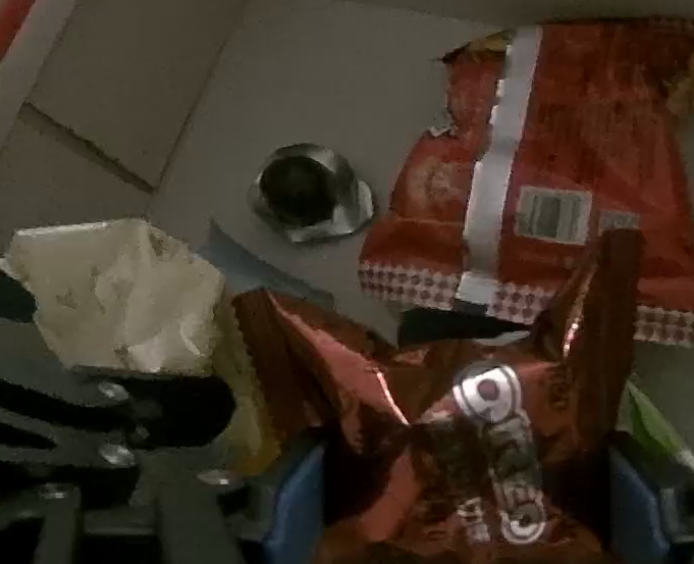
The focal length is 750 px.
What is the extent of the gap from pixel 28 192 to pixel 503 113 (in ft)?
0.54

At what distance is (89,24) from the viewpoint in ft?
0.81

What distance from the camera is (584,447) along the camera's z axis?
124mm

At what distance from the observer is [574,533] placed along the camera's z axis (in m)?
0.12

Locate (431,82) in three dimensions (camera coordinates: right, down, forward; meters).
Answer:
(0.029, -0.072, 0.266)

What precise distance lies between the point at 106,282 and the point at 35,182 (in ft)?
0.26

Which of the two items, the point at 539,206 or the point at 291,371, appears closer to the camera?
the point at 291,371

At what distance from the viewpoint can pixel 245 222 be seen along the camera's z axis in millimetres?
285

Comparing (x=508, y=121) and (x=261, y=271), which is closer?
(x=508, y=121)

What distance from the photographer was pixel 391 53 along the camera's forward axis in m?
0.28

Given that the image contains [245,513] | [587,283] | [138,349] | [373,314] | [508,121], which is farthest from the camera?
[373,314]

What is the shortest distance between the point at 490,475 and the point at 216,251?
0.590ft

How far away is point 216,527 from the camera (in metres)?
0.08

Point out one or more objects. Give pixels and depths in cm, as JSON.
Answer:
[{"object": "dark red foil cookie packet", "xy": [475, 443], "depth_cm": 12.6}]

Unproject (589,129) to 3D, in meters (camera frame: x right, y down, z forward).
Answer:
(0.067, -0.043, 0.201)

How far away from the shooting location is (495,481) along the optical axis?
0.411ft

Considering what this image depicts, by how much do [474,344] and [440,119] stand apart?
145mm

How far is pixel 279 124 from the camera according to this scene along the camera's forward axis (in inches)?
11.40
